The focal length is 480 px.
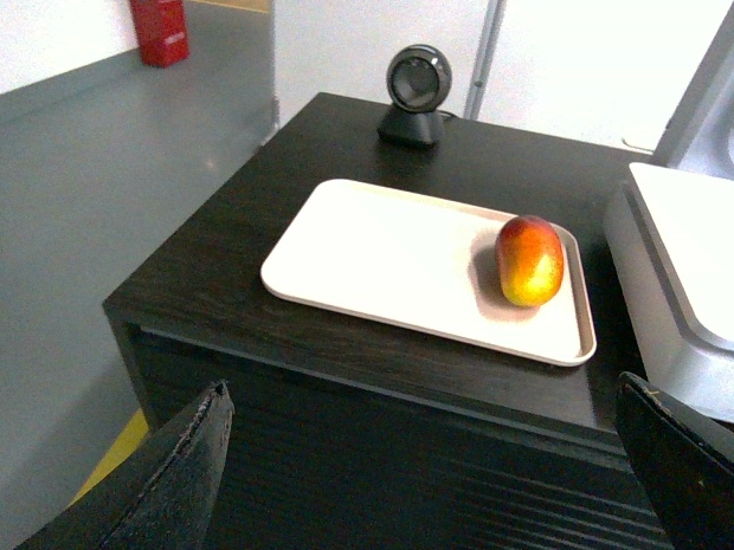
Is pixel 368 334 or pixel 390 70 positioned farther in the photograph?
pixel 390 70

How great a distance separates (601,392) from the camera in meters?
0.38

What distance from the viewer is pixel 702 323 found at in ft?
1.04

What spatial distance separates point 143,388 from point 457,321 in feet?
1.00

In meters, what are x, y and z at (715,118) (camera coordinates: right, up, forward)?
(0.402, 0.181, 0.541)

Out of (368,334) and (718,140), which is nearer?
(368,334)

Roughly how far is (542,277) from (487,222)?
0.15 meters

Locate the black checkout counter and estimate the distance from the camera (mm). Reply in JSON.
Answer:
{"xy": [226, 250], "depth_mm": 478}

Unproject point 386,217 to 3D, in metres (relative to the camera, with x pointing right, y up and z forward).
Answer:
(0.023, 0.067, 0.548)

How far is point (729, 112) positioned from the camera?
20.82 inches

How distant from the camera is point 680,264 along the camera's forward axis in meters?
0.37

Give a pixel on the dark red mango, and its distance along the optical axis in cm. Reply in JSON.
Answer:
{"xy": [529, 260], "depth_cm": 42.3}

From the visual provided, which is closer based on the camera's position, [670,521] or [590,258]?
[670,521]

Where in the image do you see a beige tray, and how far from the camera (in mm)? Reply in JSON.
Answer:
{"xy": [379, 254], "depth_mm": 491}

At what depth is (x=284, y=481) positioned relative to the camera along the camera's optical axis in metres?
0.47

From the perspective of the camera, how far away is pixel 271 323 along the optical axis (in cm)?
40.6

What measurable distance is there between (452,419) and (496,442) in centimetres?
4.1

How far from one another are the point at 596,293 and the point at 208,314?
370 mm

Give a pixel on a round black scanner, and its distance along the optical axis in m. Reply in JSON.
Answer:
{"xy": [414, 94], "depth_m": 0.679}

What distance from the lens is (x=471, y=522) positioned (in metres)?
0.44

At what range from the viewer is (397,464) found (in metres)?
0.42
